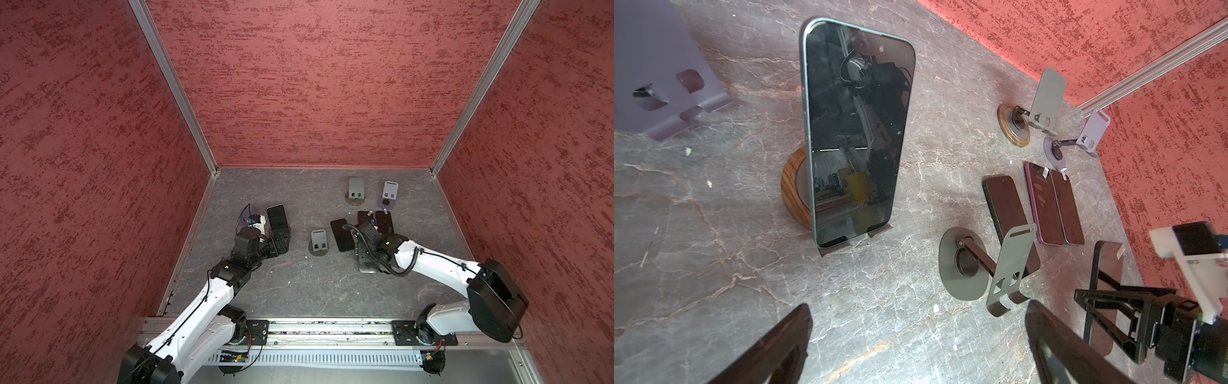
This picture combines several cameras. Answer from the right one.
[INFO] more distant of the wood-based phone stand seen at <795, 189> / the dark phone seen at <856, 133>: wood-based phone stand
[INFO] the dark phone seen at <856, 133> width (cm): 7
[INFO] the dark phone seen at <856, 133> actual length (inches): 6
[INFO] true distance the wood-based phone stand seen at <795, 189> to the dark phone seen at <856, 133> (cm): 9
